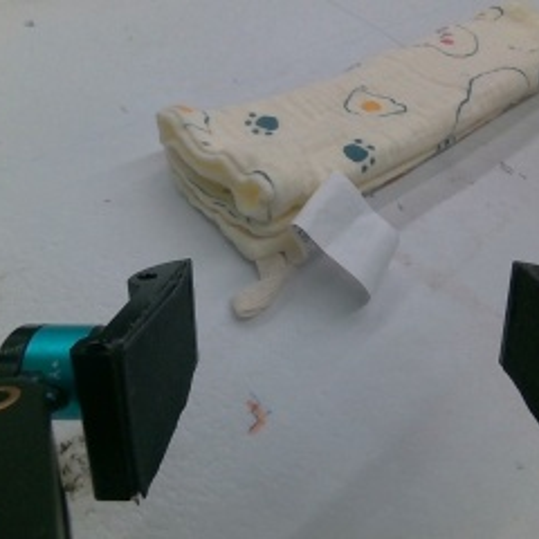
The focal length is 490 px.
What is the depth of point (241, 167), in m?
0.18
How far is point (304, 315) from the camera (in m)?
0.18
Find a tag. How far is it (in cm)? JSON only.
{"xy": [344, 234], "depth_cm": 17.9}
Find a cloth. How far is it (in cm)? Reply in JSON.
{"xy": [367, 111], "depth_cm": 23.2}
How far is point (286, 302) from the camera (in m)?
0.19
